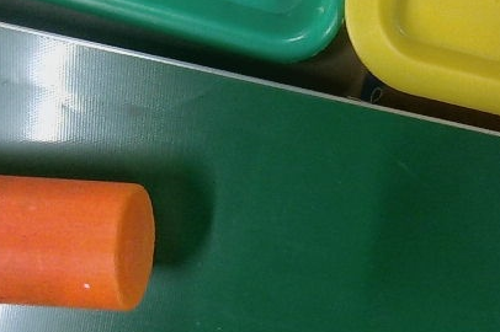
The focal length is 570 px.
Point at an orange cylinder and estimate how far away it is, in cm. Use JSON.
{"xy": [10, 237], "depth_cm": 18.0}
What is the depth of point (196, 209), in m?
0.218
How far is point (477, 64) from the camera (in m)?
0.260
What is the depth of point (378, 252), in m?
0.223
